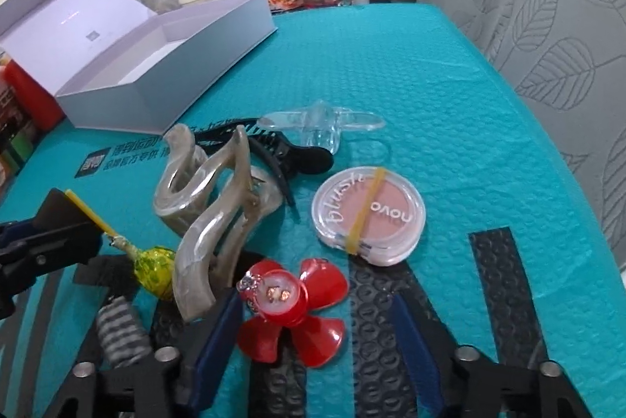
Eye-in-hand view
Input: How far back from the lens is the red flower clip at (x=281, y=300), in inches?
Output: Depth: 4.1 in.
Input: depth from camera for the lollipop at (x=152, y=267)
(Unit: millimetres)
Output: I'd estimate 122 mm.
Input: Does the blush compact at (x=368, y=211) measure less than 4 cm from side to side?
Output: No.
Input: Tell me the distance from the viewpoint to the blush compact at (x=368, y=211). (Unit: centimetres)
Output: The blush compact at (x=368, y=211) sits about 14.1 cm away.
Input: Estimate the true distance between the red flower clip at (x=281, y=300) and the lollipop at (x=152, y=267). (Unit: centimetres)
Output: Estimated: 6.5 cm.
